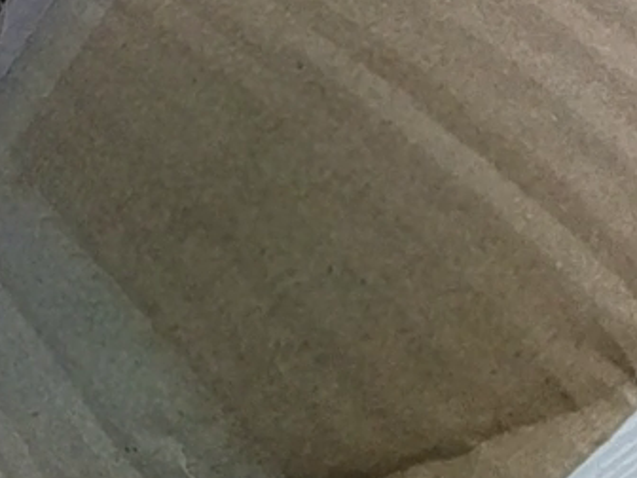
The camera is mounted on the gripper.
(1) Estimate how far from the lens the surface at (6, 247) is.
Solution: 4.0 inches
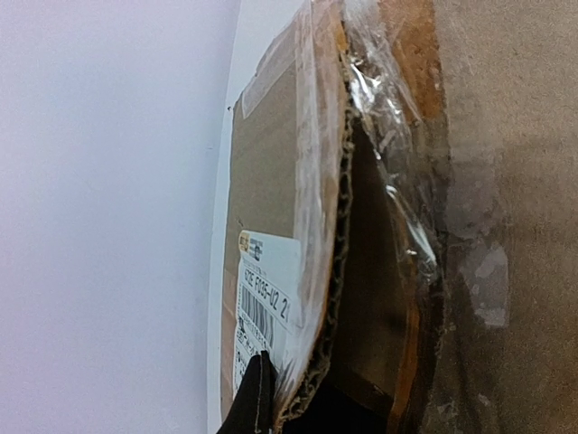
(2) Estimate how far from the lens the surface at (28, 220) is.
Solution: 12.5 inches
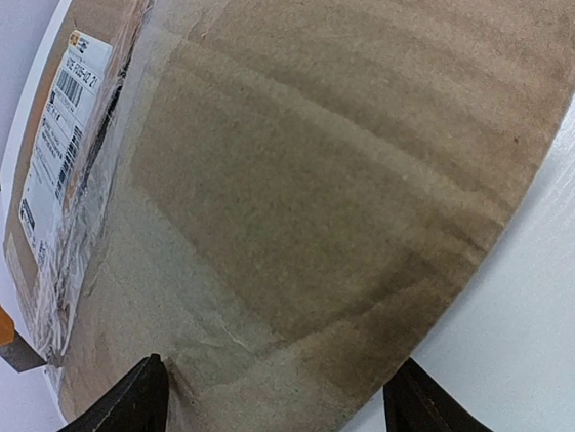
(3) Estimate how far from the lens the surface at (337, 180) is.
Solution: 3.1 inches
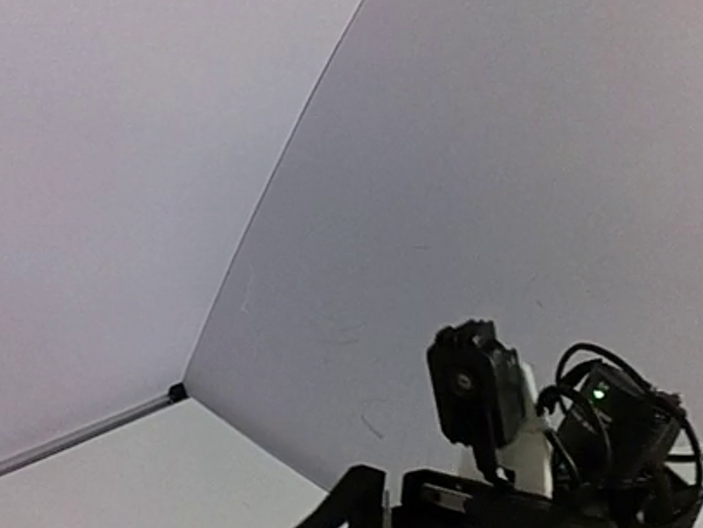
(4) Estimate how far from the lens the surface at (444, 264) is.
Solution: 31.1 inches
